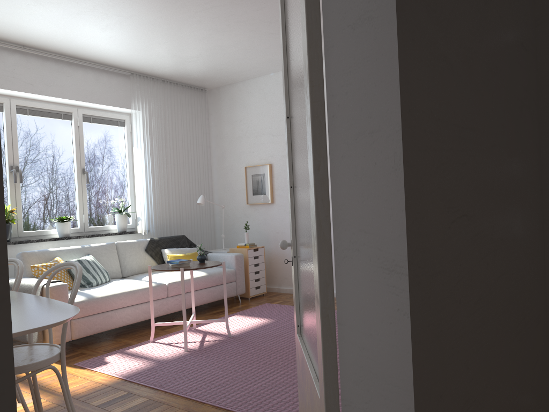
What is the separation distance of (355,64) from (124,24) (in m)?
4.38

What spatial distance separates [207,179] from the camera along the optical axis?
6832 millimetres

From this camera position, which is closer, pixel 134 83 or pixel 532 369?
pixel 532 369

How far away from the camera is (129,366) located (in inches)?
140

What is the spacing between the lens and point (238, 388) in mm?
3023

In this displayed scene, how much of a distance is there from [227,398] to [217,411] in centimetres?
15

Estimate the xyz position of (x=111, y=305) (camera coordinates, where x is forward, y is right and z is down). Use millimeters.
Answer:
(4304, -1478, 825)

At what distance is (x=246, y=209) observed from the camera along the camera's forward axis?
6.65 meters

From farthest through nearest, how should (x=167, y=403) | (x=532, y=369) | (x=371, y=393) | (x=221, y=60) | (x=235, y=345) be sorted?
(x=221, y=60), (x=235, y=345), (x=167, y=403), (x=532, y=369), (x=371, y=393)

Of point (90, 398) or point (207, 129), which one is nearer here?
point (90, 398)

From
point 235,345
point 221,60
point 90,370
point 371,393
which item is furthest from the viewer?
point 221,60

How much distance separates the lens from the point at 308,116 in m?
0.64

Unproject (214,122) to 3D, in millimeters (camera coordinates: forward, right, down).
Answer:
(6943, -873, -1339)

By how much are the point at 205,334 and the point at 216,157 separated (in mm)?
3235

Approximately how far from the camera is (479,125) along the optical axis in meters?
0.86

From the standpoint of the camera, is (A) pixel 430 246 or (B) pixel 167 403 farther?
(B) pixel 167 403

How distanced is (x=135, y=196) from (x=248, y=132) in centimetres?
175

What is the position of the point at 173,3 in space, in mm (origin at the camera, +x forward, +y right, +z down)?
(4019, -850, -1781)

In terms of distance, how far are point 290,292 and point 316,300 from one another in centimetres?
565

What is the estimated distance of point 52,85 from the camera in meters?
5.12

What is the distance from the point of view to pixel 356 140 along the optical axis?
60cm

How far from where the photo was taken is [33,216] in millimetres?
5163

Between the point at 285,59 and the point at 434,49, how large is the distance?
411 mm
